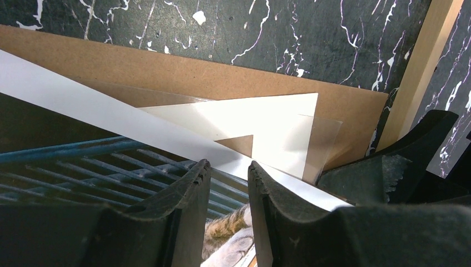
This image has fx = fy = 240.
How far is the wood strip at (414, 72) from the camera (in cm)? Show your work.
Actual span ≈ 2.1 cm
Endpoints: (406, 69), (430, 78)
Span in the image = √((430 - 406)² + (78 - 69)²) = 26 px
Distance from the camera = focal length × actual span / span in the image = 240 × 2.1 / 26 = 19.4 cm
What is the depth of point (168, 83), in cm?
12.2
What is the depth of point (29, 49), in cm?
9.3
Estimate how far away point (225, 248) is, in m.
0.188
